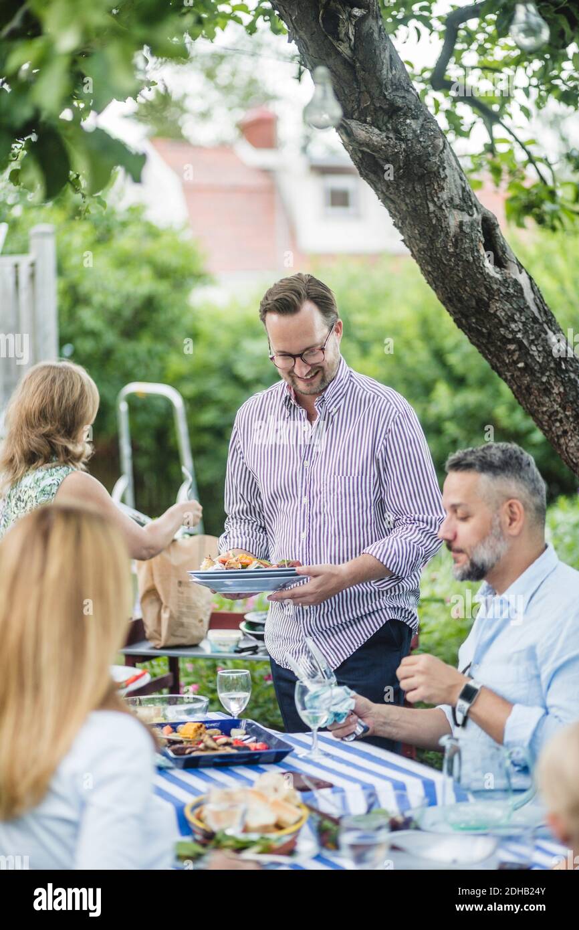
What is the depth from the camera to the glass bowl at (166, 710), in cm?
299.4
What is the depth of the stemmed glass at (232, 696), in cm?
297.1
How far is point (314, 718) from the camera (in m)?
2.637
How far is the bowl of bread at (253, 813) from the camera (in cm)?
203.9
